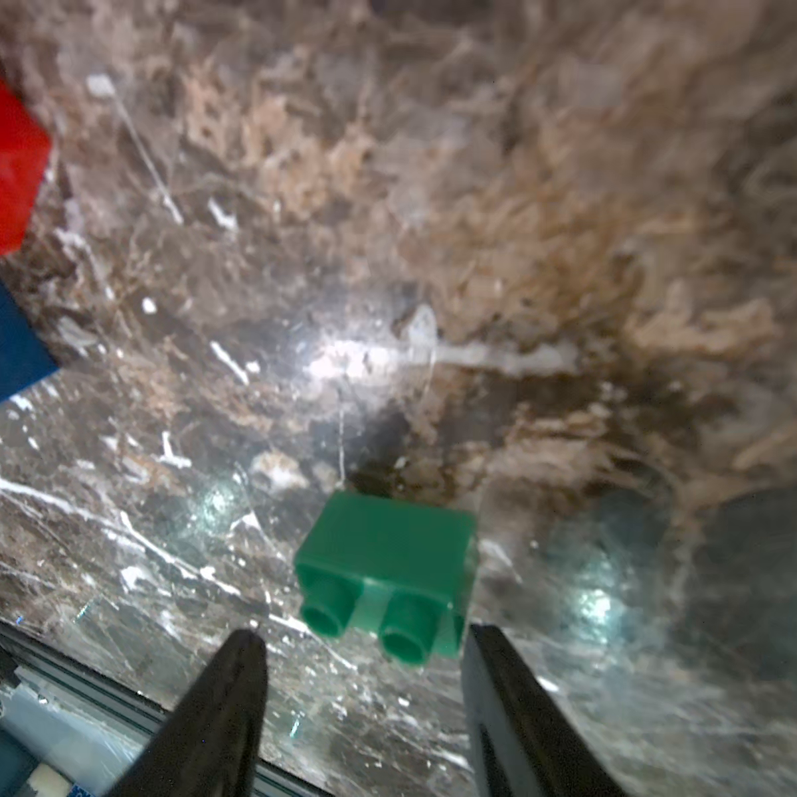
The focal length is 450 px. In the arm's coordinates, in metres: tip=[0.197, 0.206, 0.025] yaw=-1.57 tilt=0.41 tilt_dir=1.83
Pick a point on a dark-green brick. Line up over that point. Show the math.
Dark-green brick: pixel (388, 551)
Going straight down, the gripper lands at: (396, 580)
Error right in the picture ≈ 0.003 m
Error up in the picture ≈ 0.026 m
Picture right, in the arm's axes = (cos(yaw), sin(yaw)) = (cos(-1.57), sin(-1.57)) = (0.001, -1.000)
Picture up, in the arm's axes = (-sin(yaw), cos(yaw)) = (1.000, 0.001)
Move = error right × picture right + error up × picture up = 0.003 × (0.001, -1.000) + 0.026 × (1.000, 0.001) = (0.026, -0.003) m
Goal = tip + move = (0.197, 0.206) + (0.026, -0.003) = (0.223, 0.203) m
Distance to move = √(0.026² + (-0.003)²) = 0.026 m
Lined up before moving (within 0.02 m)? 0.026 ≥ 0.02, so no
